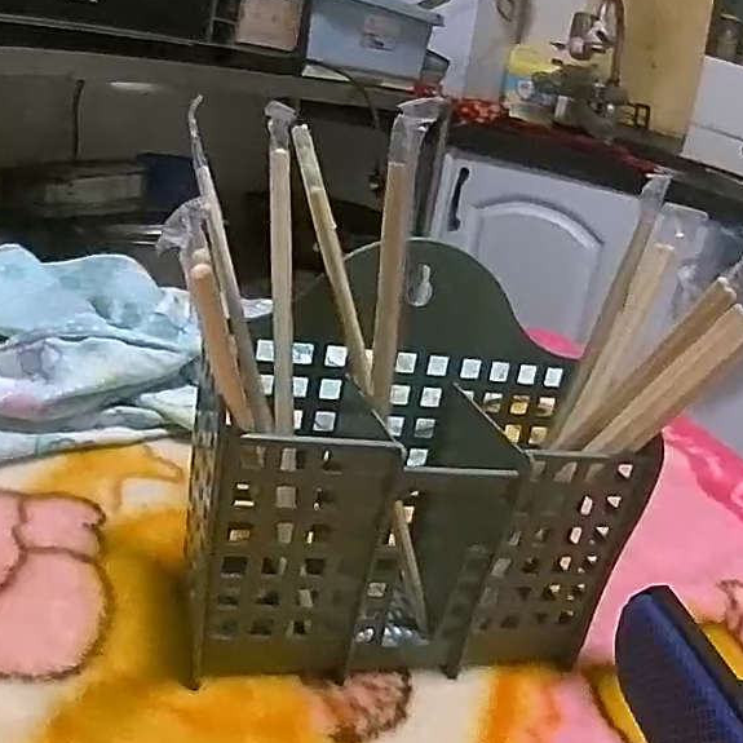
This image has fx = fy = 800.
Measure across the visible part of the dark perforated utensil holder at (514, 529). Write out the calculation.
True size ≈ 17.4 cm
Opposite edges: (418, 240), (427, 665)
Size in pixels = sqrt((427 - 418)^2 + (665 - 240)^2) = 425 px
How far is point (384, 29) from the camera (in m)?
1.33
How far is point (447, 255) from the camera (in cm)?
32.0
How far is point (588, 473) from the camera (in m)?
0.29
